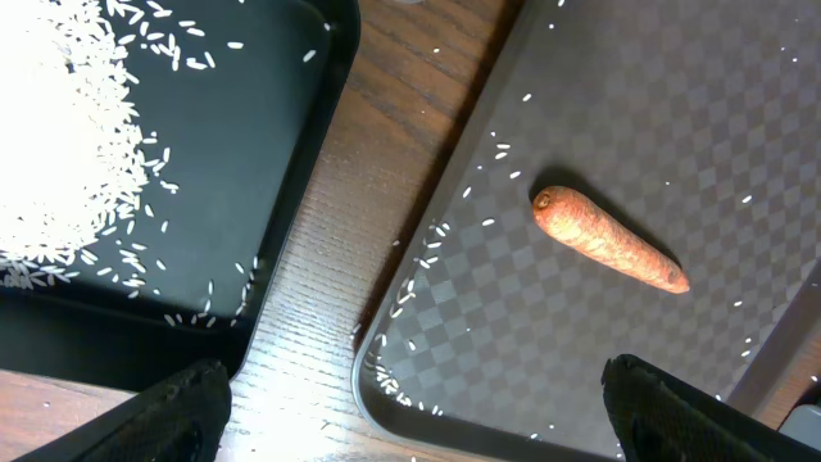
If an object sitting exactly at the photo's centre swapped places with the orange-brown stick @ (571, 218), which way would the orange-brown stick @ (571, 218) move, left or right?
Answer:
Left
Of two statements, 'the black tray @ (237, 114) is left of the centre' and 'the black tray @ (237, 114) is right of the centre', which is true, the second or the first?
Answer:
The first
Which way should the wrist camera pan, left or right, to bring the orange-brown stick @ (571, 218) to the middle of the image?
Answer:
Right
